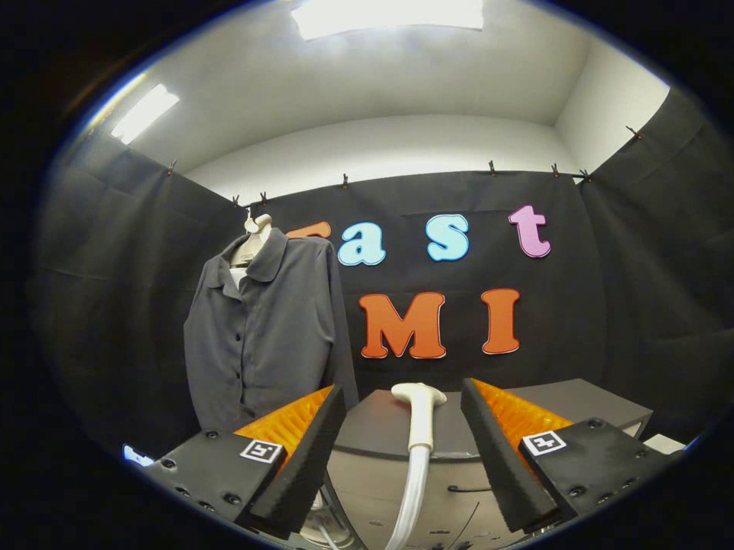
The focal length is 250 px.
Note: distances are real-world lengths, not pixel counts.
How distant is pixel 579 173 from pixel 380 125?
1810 mm

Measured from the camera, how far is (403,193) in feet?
4.285

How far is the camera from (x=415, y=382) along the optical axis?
3.430ft

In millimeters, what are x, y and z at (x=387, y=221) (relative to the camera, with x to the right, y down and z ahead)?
(101, -326, 1289)

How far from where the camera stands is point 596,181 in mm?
869

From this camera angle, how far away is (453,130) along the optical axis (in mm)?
1799

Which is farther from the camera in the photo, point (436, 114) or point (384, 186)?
point (436, 114)

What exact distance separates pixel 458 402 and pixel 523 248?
921 millimetres

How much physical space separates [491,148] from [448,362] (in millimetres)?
1916

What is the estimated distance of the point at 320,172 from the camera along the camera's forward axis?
6.488ft

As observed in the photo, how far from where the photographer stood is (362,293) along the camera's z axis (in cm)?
122.7

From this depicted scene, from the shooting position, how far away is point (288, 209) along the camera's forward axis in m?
1.560

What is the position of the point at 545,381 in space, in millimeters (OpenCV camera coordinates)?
(810, 569, 841)

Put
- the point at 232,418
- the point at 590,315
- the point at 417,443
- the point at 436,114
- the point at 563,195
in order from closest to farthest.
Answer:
the point at 417,443 < the point at 232,418 < the point at 590,315 < the point at 563,195 < the point at 436,114

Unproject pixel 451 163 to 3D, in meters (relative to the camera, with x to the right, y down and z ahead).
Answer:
(0.625, -1.017, 1.699)

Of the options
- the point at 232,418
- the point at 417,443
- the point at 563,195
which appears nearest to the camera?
the point at 417,443

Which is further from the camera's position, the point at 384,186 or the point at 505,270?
the point at 384,186

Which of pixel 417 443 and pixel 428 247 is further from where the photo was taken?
pixel 428 247

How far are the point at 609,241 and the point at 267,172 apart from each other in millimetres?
2803

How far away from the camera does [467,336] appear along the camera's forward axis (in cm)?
102.3

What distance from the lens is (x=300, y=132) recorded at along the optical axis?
2.276 meters

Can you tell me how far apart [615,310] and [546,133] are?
2055mm

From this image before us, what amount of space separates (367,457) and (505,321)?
943 mm
